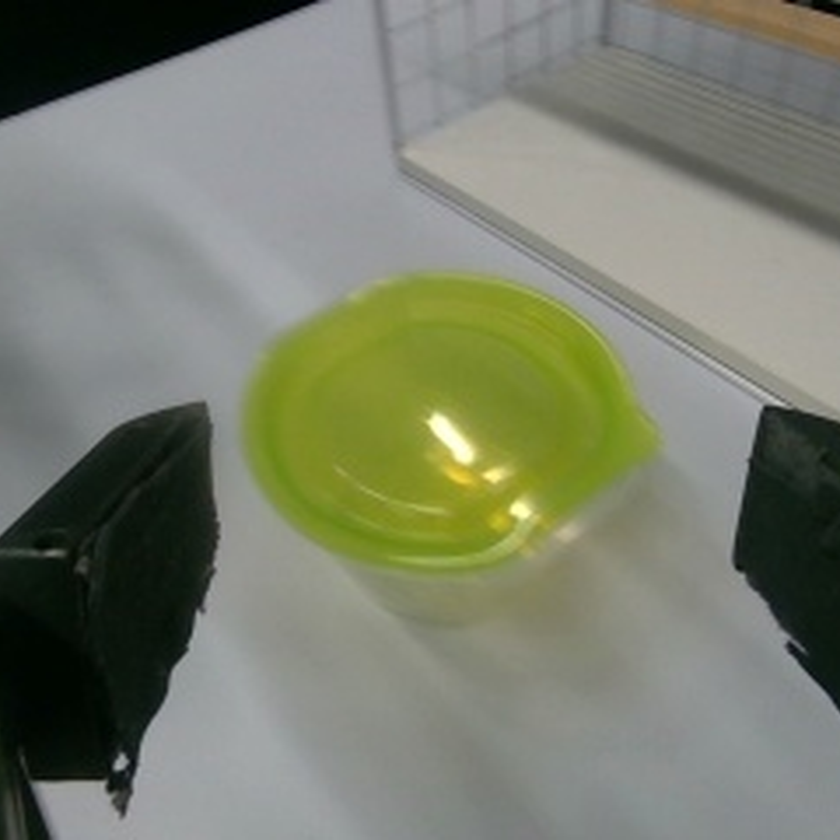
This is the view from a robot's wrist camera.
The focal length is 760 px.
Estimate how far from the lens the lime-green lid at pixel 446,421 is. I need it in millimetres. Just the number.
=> 209
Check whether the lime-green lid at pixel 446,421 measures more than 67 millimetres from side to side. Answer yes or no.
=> yes
